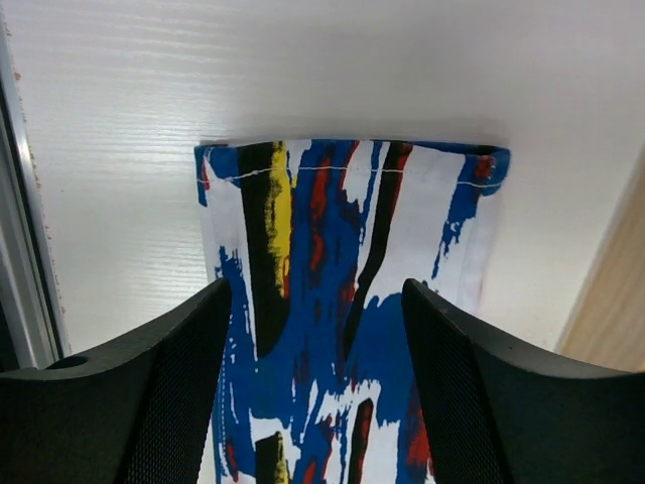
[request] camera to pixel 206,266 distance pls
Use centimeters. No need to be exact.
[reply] It's 21 cm away.
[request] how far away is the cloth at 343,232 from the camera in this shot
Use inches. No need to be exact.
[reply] Roughly 8 in from the viewpoint.
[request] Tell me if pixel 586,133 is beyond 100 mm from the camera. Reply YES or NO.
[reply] YES
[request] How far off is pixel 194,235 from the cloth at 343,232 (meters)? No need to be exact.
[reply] Looks like 0.08 m.
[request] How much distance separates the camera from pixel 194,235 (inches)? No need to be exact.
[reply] Roughly 8 in from the viewpoint.
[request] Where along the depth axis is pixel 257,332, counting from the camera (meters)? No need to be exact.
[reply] Close to 0.23 m.
